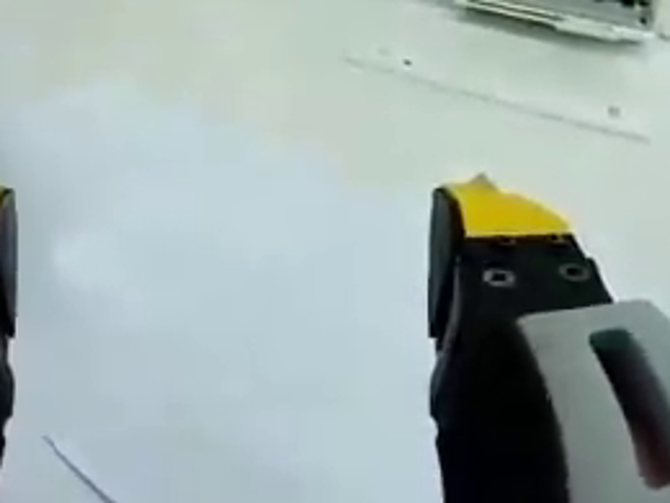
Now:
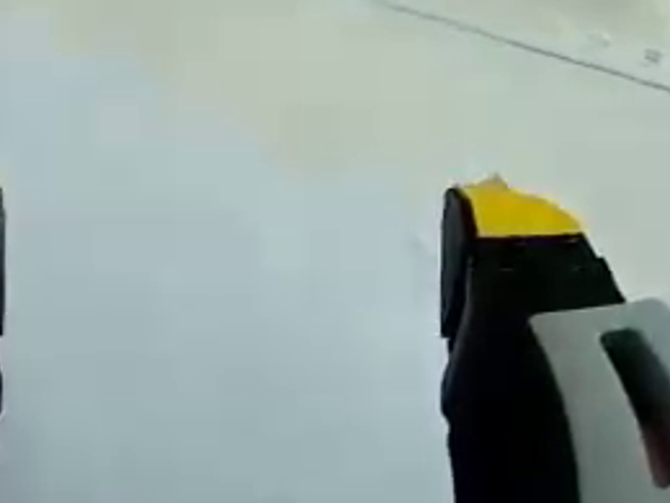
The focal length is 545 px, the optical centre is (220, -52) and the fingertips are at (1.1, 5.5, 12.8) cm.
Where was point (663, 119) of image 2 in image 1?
[632, 163]
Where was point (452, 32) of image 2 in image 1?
[448, 97]
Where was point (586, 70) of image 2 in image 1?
[565, 125]
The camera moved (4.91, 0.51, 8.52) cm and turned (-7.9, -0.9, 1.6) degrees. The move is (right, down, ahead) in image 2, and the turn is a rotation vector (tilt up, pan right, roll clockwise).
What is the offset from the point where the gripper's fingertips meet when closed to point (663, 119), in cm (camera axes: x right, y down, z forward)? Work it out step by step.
Match in image 1: (632, 163)
Lens distortion: too large to triangulate
Estimated depth ≈ 21.2 cm
Right of the camera ≈ 24.2 cm
Down from the camera ≈ 9.4 cm
From the fingertips = (right, down, depth) - fingertips = (24.2, 9.4, 21.2) - (1.1, 5.5, 12.8) = (23.1, 3.9, 8.4) cm
Between the fingers? no
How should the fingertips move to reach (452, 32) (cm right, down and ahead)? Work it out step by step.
Match in image 1: (448, 97)
Lens distortion: too large to triangulate
Estimated depth ≈ 32.7 cm
Right of the camera ≈ 15.0 cm
Down from the camera ≈ 5.4 cm
From the fingertips = (right, down, depth) - fingertips = (15.0, 5.4, 32.7) - (1.1, 5.5, 12.8) = (13.9, -0.1, 19.9) cm
Between the fingers? no
